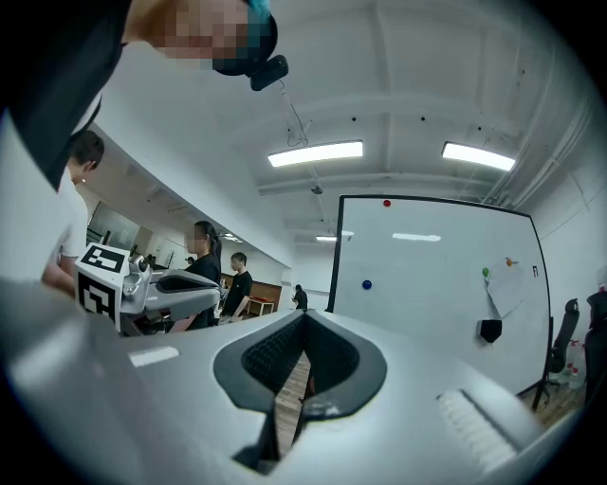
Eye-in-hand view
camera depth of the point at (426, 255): 0.4 m
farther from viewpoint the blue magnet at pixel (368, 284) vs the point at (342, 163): the point at (342, 163)
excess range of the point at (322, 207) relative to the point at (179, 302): 3.6 m
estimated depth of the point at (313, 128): 2.0 m
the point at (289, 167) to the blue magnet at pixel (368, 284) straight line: 3.0 m
